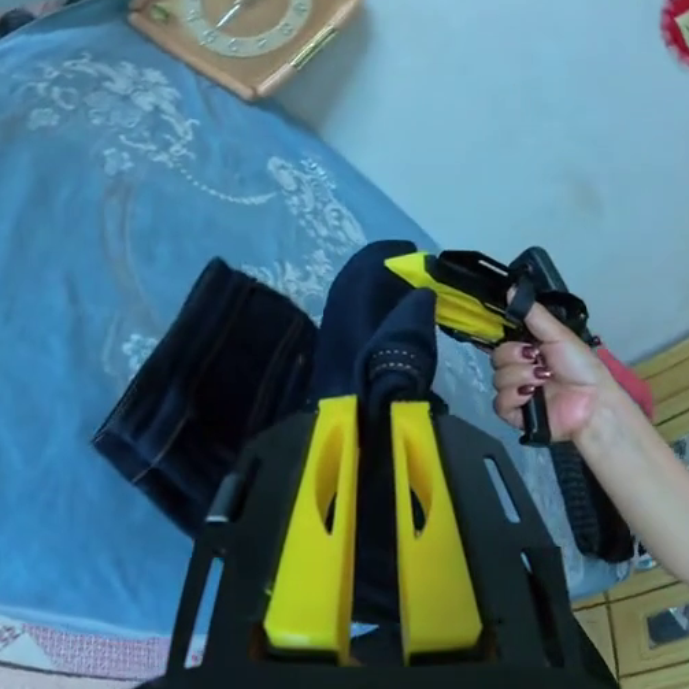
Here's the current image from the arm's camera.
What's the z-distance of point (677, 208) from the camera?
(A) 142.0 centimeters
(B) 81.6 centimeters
A
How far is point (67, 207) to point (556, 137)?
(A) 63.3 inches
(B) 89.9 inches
A
